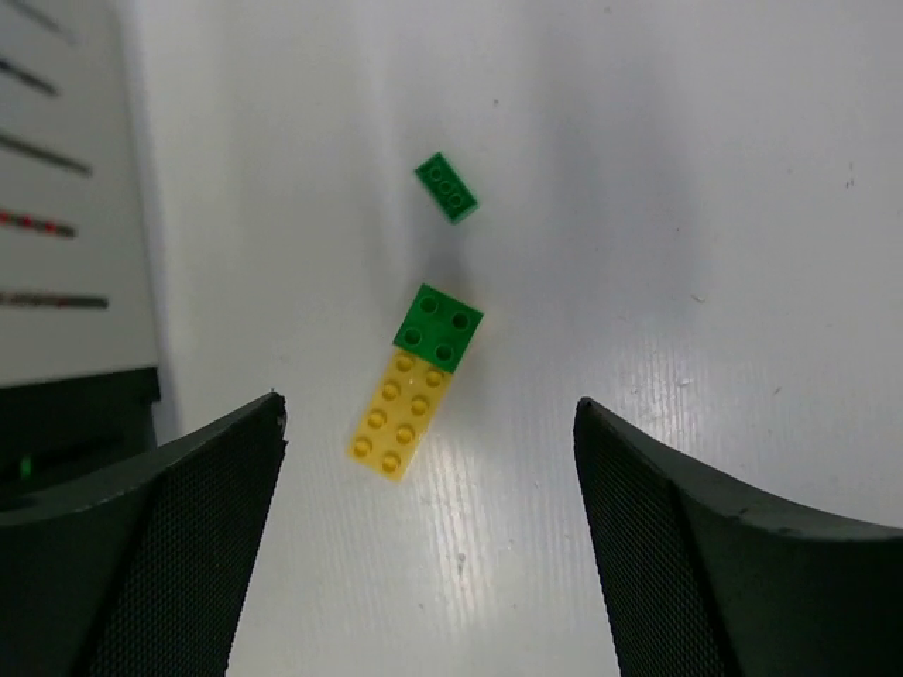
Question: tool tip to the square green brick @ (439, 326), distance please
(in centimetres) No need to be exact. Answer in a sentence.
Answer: From the fingertips, the distance to the square green brick @ (439, 326) comes to 10 centimetres.

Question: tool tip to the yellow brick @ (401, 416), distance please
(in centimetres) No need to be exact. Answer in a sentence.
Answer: From the fingertips, the distance to the yellow brick @ (401, 416) comes to 13 centimetres.

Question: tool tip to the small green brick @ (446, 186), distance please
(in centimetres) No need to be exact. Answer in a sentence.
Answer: From the fingertips, the distance to the small green brick @ (446, 186) comes to 15 centimetres.

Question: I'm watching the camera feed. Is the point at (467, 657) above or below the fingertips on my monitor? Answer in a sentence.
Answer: The point at (467, 657) appears below the fingertips in the picture.

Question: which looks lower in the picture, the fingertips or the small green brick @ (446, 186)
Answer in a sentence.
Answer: The fingertips are lower in the picture.

